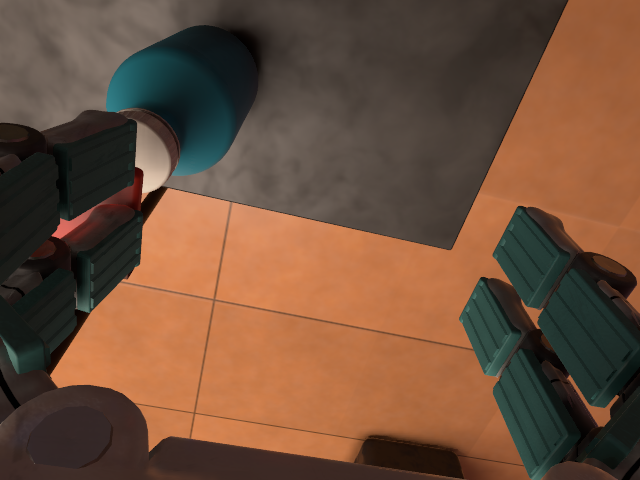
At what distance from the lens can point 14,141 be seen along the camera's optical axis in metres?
0.097

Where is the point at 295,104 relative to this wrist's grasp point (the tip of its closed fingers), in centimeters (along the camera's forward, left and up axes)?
(17.3, 1.5, 9.0)

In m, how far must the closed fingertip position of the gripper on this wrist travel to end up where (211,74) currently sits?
0.112

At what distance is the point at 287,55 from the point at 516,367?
24.7 centimetres

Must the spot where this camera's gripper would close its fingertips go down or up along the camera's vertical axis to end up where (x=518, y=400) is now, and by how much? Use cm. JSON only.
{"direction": "down", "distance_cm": 4.7}

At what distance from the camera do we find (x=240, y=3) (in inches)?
11.40

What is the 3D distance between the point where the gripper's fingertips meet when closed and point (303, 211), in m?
0.216

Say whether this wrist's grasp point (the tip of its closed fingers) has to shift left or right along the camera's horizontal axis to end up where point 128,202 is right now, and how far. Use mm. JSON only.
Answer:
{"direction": "left", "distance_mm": 56}

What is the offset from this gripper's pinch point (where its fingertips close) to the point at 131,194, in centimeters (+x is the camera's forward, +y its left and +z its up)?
(-0.9, 5.4, 1.0)

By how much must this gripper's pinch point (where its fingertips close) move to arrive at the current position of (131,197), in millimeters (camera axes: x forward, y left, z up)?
(-9, 54, 9)

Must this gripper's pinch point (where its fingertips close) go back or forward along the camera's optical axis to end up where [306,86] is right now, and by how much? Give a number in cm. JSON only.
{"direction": "forward", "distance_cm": 16.7}

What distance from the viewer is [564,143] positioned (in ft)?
4.002

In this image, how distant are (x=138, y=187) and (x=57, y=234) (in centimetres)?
3.3

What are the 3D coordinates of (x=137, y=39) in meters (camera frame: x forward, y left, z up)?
(0.300, 0.117, 0.129)

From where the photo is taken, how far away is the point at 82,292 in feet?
0.403

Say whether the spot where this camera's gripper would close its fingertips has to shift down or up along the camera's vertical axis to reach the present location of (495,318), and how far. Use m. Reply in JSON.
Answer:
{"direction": "down", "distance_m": 0.028}

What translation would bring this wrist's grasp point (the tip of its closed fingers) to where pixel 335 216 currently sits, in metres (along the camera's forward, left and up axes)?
(0.217, -0.014, 0.015)

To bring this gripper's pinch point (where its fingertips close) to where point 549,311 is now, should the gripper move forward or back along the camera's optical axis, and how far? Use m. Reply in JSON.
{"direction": "back", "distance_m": 0.028}

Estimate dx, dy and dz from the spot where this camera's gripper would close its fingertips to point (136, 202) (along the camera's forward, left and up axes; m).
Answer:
(-0.007, 0.054, 0.008)
